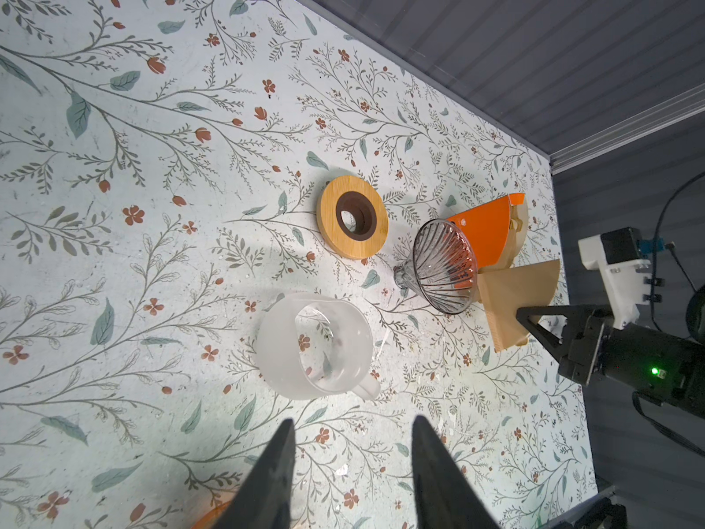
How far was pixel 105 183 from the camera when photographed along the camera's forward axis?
0.859 ft

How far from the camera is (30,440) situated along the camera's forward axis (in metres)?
0.211

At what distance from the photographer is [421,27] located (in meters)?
0.496

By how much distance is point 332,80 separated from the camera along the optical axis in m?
0.422

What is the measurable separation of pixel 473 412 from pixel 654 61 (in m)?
0.674

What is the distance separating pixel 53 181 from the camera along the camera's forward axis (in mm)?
243

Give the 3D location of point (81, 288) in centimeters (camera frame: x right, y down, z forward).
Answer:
(-22.0, 1.8, 24.1)

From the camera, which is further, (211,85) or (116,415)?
(211,85)

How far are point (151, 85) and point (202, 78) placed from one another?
0.052 metres

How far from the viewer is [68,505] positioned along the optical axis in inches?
8.48

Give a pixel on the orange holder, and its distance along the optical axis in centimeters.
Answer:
(486, 234), 42.5 centimeters

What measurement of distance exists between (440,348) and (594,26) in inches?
21.66

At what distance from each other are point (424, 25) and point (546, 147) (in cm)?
50.0

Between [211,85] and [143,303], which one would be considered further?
[211,85]

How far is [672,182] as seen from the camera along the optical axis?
62.4 centimetres

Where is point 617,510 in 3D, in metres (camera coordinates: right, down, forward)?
(0.528, 0.458, 0.590)

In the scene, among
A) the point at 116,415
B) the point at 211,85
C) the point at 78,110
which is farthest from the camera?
the point at 211,85

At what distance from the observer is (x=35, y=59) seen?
0.251 metres
